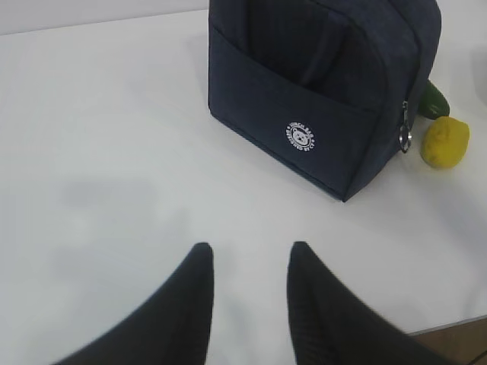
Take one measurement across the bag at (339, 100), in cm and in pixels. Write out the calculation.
Real span ≈ 23.8 cm
Edges: (208, 100), (418, 100)
Span in pixels = 418 - 208 = 210 px
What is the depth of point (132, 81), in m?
0.527
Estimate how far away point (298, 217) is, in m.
0.396
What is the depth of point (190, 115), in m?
0.486
